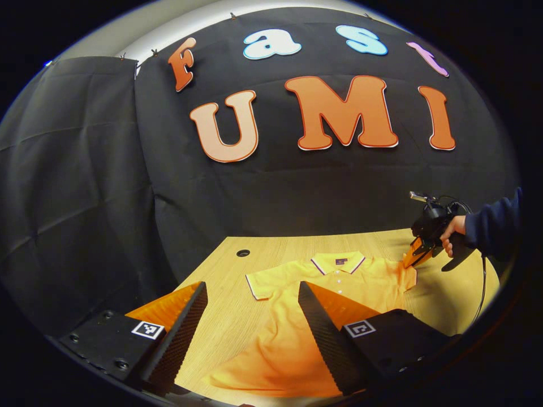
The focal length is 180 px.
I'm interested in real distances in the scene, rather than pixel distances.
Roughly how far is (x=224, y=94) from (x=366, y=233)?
2.653 ft

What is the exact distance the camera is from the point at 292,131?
565mm

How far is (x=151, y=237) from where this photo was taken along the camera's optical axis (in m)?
0.680

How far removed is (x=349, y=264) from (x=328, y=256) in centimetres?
7.8

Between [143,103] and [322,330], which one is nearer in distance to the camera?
[322,330]

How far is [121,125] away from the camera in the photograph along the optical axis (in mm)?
517

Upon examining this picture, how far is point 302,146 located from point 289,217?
296 mm

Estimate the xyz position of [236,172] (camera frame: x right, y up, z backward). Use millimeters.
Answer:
(-132, 138, -677)

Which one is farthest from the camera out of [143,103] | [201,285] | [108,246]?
[143,103]

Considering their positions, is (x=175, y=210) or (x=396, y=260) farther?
(x=175, y=210)

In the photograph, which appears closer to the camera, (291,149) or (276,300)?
(276,300)

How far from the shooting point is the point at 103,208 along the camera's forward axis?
465 mm

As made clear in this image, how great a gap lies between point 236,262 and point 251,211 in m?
0.235

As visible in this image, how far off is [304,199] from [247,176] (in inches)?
9.22

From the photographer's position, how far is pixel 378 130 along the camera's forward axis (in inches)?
19.20

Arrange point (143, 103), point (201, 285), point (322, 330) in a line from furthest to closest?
point (143, 103) → point (201, 285) → point (322, 330)

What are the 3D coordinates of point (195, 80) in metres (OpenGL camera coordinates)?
(-0.301, 0.610, -0.557)

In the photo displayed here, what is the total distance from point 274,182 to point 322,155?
206 millimetres

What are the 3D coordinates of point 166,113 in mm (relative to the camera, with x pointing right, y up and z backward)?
(-449, 462, -612)

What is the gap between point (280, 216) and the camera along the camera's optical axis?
2.260 ft

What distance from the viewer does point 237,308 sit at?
37.3 centimetres

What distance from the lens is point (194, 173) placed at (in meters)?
0.699

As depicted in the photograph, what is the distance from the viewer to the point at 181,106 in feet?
2.007
